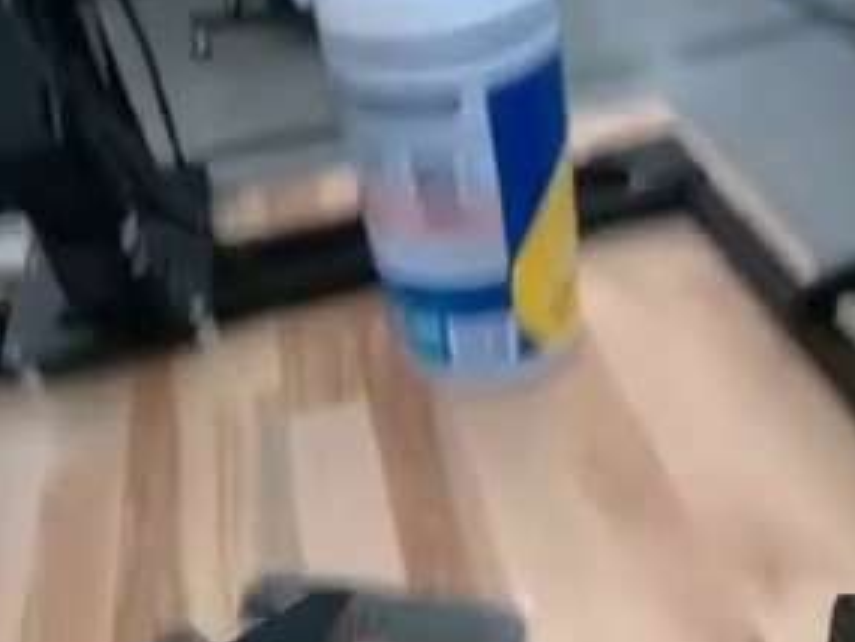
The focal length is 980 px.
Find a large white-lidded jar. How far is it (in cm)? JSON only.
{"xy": [445, 145], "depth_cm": 42.4}
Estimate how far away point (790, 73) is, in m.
2.69
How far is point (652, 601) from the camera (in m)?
0.40
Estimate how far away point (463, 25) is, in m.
0.39
